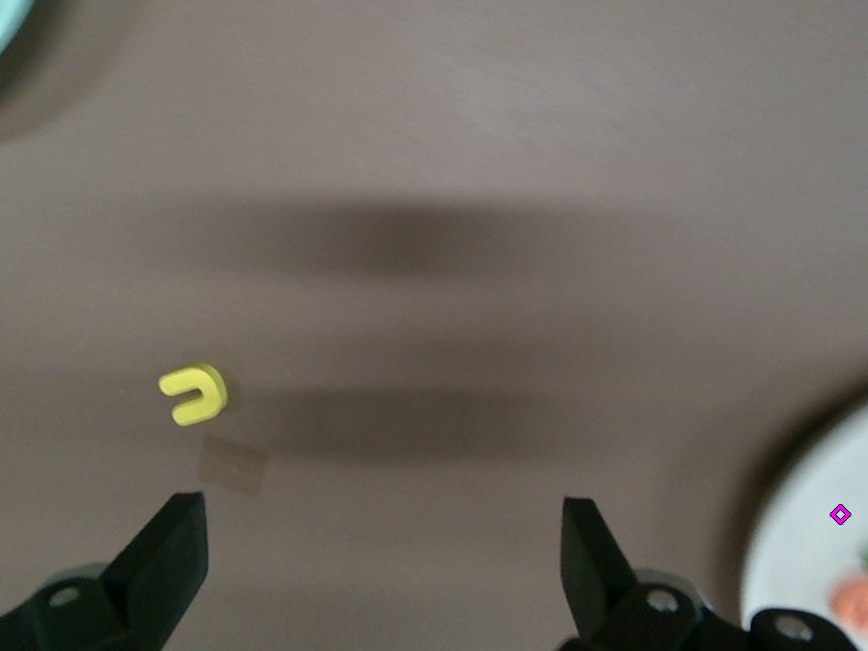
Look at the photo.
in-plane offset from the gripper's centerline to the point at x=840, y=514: right by 18.6 cm, then down by 4.5 cm
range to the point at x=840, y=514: 25.3 cm
